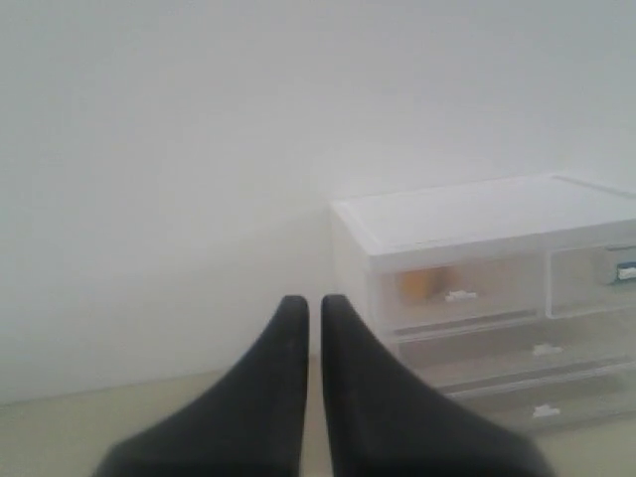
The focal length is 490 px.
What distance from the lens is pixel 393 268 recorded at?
0.47 metres

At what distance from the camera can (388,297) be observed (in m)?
0.49

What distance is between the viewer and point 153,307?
0.73 meters

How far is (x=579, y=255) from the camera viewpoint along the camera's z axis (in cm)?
49.8

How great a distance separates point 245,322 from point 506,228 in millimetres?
417

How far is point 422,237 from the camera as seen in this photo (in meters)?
0.50

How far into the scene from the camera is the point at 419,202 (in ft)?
2.15

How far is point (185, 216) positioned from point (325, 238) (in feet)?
0.67

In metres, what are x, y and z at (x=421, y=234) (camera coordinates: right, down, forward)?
(0.111, 0.018, 0.514)

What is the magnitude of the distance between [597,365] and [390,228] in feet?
0.88

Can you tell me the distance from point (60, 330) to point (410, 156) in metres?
0.57

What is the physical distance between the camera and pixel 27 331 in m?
0.71

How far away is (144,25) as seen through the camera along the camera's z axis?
624mm

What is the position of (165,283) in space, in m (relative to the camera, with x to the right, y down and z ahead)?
(-0.221, 0.099, 0.720)

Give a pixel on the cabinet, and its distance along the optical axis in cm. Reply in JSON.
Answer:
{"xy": [477, 215], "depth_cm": 56.6}

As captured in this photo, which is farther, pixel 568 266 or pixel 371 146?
pixel 371 146

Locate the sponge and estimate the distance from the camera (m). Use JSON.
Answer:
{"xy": [419, 282], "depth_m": 0.491}
